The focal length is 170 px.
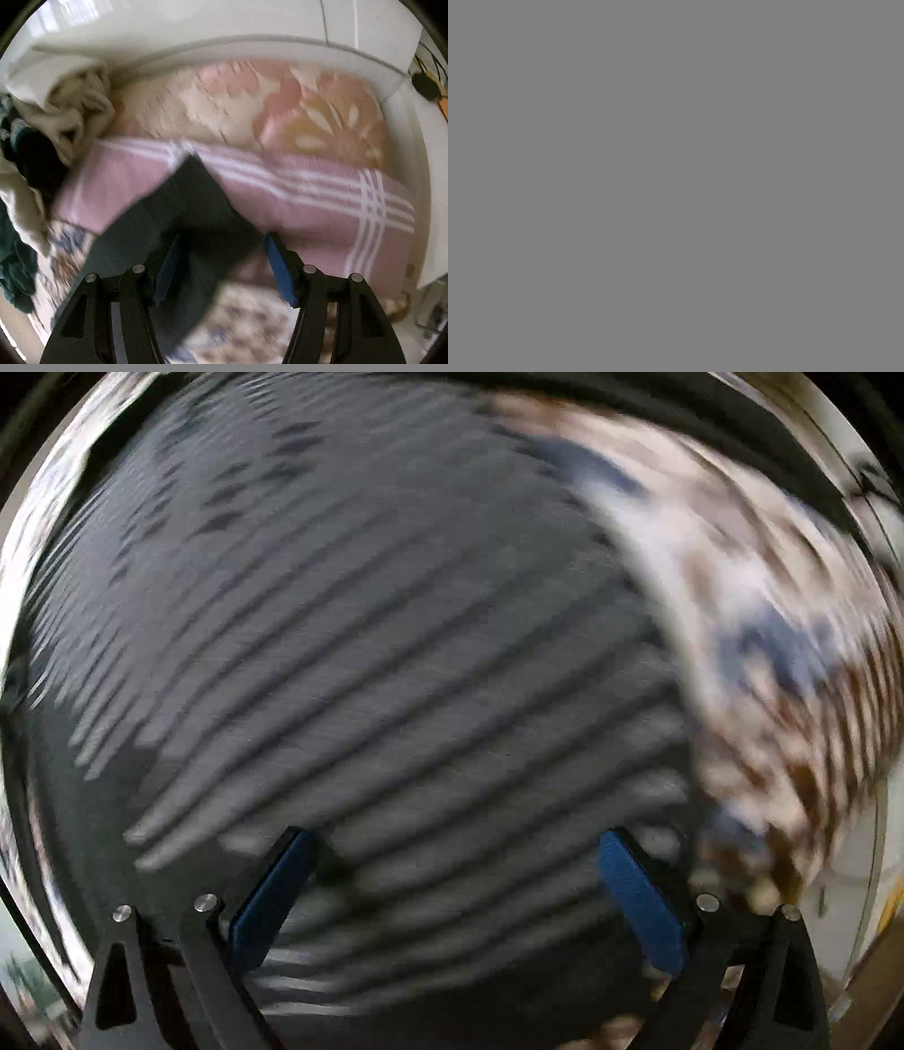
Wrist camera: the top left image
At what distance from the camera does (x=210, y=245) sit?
10.6cm

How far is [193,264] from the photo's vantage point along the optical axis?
103 millimetres

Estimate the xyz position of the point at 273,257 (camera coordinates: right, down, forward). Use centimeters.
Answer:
(2.7, 3.7, 8.5)

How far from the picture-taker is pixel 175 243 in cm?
10.1

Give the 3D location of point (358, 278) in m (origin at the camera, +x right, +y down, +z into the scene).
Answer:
(0.061, 0.041, 0.052)

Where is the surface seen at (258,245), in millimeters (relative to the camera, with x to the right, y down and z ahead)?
(22, 35, 100)

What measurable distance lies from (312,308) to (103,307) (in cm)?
8.2

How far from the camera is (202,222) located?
0.11m

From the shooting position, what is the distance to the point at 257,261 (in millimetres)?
98

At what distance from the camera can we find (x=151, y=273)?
0.07 metres

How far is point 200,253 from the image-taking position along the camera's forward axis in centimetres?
10.5

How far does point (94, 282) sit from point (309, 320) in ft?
0.28

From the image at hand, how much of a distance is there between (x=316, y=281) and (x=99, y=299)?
9.0 centimetres

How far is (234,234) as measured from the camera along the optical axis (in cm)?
10.4

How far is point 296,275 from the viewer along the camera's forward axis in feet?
0.20
